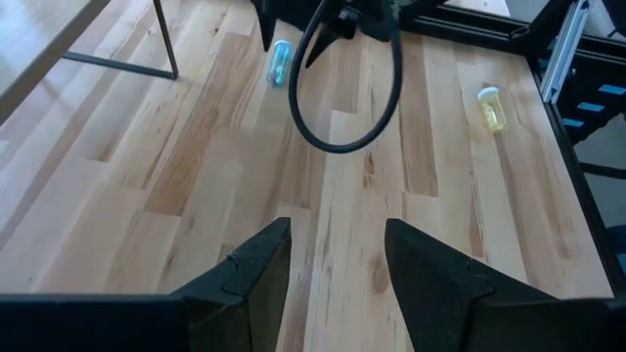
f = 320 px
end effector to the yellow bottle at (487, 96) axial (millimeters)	352
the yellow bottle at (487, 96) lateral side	right
